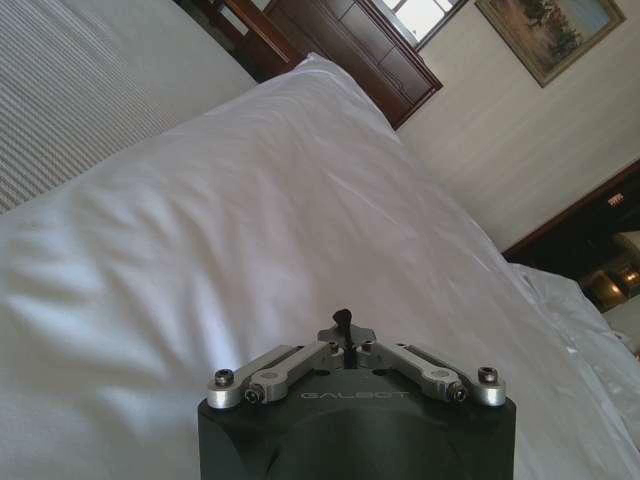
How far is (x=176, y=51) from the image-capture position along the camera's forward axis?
0.881 metres

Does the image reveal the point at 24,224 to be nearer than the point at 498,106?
Yes

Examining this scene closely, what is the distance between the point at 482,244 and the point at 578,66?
2491 mm

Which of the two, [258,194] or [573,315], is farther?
[573,315]

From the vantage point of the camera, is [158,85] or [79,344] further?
[158,85]

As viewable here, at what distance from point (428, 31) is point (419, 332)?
2.948 metres

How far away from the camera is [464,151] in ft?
10.378

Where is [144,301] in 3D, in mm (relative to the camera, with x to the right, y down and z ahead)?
(-88, 27, 194)

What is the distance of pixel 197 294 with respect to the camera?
0.221 m

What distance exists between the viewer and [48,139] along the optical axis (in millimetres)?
451

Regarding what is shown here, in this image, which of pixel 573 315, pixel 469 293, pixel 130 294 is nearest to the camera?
pixel 130 294

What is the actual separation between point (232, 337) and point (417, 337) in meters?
0.211

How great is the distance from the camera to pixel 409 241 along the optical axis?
0.571 metres

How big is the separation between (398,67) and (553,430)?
2451 mm

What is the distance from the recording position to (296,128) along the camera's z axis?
0.576 m

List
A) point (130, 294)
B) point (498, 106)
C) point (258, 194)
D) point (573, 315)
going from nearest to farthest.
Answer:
point (130, 294) → point (258, 194) → point (573, 315) → point (498, 106)

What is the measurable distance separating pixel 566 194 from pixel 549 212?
18.8 centimetres

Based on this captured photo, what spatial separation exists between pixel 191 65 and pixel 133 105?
0.331 m

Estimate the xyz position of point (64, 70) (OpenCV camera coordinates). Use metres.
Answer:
(-0.365, -0.249, 0.550)

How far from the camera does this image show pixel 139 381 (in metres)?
0.167

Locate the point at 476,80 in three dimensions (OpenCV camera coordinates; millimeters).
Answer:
(1137, -1238, 2915)

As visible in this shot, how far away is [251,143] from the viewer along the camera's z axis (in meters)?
0.415

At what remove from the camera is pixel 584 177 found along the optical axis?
3.132 meters
